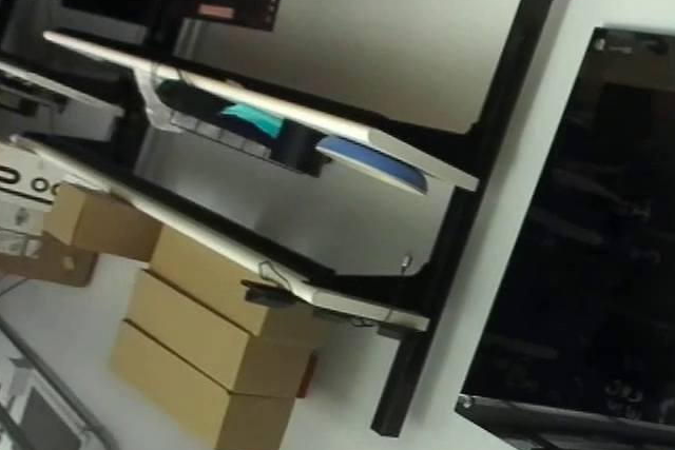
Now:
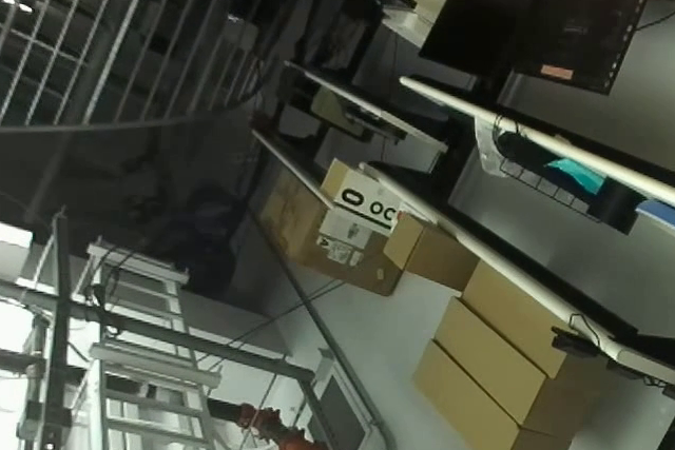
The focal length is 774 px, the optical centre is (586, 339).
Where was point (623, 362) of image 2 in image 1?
[321, 304]
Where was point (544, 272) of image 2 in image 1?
[236, 227]
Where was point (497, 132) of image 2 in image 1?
[156, 81]
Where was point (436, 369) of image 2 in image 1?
[133, 350]
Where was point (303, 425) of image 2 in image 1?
out of view
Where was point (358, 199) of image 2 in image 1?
[13, 177]
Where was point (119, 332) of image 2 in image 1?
out of view
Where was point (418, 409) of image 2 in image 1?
[137, 403]
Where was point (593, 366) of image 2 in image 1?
[298, 316]
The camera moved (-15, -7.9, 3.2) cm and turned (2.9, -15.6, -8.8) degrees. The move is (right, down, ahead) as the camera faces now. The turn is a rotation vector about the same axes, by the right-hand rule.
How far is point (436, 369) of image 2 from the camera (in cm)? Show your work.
In image 1: (133, 350)
Lens distortion: small
Corrected for the turn = (133, 350) rotated by (-2.9, 15.6, 8.8) degrees = (382, 339)
Disparity in x = 382 − 436 = -54 px
Pixels from centre = 382 − 586 = -204 px
Depth = (focal length × move right − pixels from centre × move ahead) ÷ disparity = (774 × (-15) − (-204) × 3.2) ÷ (-54) = (-11610 − (-652.8)) ÷ (-54) = -10957.2 ÷ (-54) = 202.9 cm
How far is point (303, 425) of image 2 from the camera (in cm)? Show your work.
In image 1: out of view, so can't triangulate
Estimated depth ≈ 296.2 cm
